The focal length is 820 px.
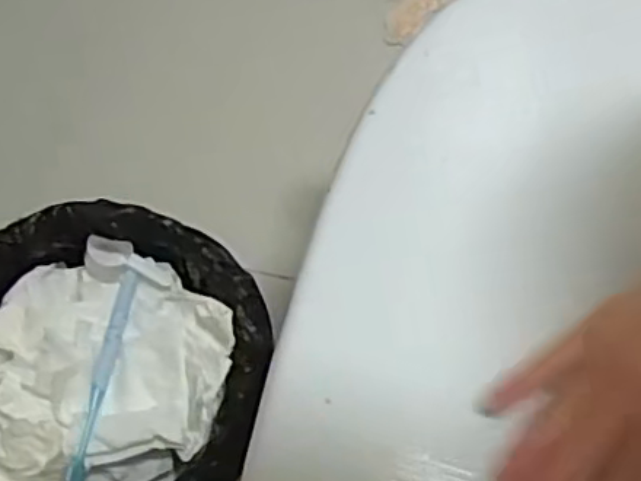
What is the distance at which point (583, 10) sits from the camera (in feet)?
1.853

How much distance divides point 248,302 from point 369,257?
17.5 cm

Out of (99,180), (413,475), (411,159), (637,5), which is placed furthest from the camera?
(99,180)

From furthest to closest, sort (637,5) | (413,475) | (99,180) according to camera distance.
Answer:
(99,180) → (637,5) → (413,475)

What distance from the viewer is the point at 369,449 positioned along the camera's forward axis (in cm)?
42.8

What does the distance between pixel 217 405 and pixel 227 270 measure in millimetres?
103

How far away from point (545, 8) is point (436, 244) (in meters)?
0.194

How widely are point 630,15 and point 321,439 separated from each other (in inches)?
13.73

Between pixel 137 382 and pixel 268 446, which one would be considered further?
pixel 137 382

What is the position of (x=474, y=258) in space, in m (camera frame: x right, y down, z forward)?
(0.087, 0.010, 0.480)

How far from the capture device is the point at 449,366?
447 millimetres

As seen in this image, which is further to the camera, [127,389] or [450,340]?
[127,389]

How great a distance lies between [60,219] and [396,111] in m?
0.297

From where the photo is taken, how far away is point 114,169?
2.624 ft

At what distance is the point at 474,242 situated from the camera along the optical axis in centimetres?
48.6

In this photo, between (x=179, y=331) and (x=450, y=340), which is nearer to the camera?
(x=450, y=340)

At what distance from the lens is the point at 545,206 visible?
498 mm

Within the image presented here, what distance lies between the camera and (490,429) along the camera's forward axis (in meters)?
0.432

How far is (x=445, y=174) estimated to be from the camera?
0.509 metres

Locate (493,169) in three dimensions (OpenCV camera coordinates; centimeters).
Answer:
(10.4, -4.3, 51.2)

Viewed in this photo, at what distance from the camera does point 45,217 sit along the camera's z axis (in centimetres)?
65.4

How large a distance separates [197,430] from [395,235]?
23.9cm

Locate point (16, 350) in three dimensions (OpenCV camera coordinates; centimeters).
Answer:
(-24.1, 8.7, 63.8)
